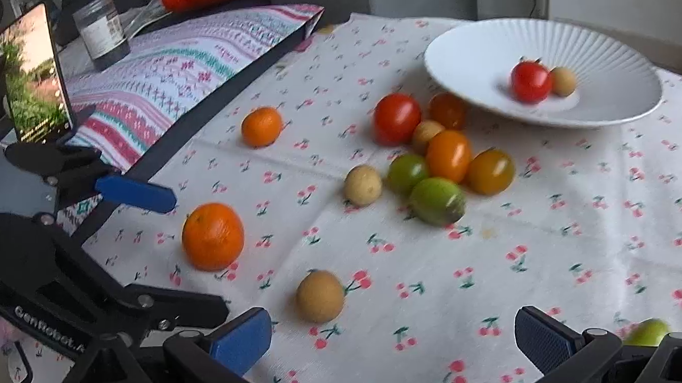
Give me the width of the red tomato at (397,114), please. 3.6 centimetres
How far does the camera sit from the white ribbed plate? 33.1 centimetres
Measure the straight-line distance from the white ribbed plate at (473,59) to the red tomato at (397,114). 12.0 centimetres
